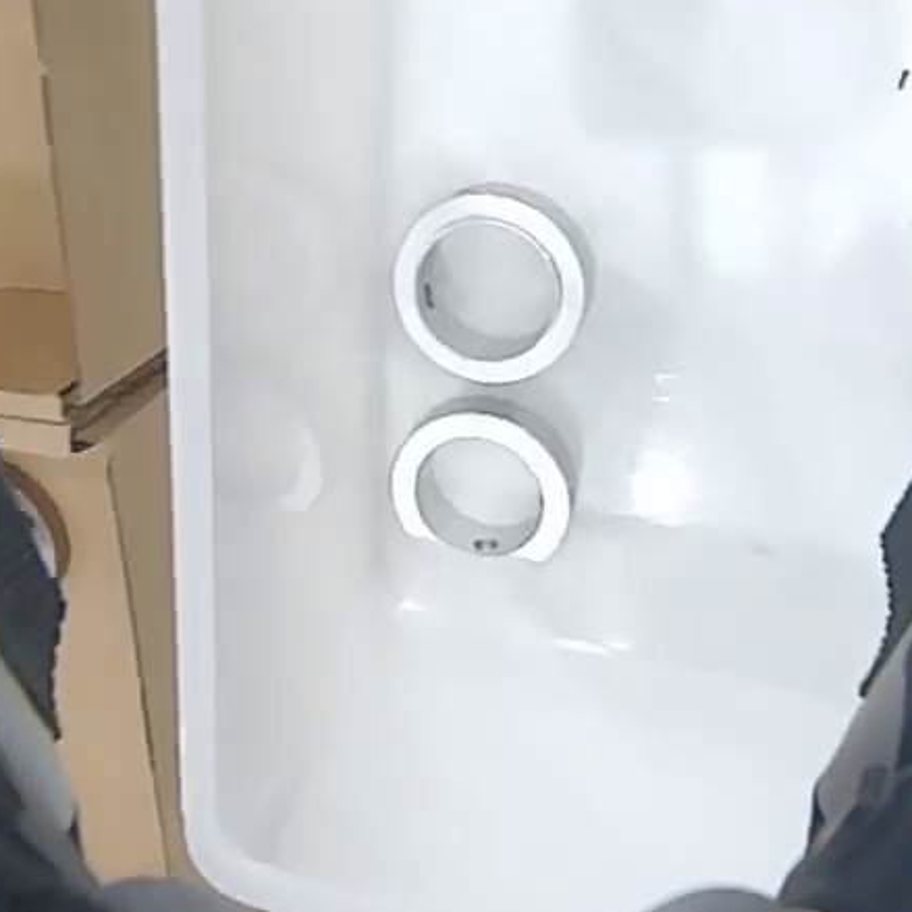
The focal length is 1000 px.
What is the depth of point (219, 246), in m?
0.281
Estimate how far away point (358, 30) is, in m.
0.251
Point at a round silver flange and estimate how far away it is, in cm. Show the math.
Pixel: (437, 331)
Edges: (423, 353), (560, 216)
Size in the image = sqrt((560 - 423)^2 + (353 - 216)^2) = 194 px
Actual size: about 4.9 cm
Depth = focal length * actual size / size in the image = 1000 * 4.9 / 194 = 25.3 cm
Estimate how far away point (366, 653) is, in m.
0.311
